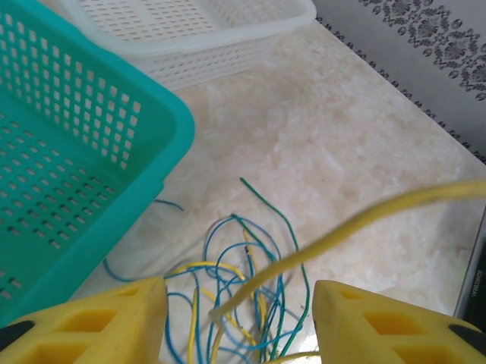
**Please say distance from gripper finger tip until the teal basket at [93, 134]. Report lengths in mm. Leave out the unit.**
225

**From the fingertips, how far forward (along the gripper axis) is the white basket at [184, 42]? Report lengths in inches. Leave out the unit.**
7.7

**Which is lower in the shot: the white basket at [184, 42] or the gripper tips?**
the gripper tips

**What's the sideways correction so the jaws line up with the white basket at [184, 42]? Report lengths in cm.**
left 4.5

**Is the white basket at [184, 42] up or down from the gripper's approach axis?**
up

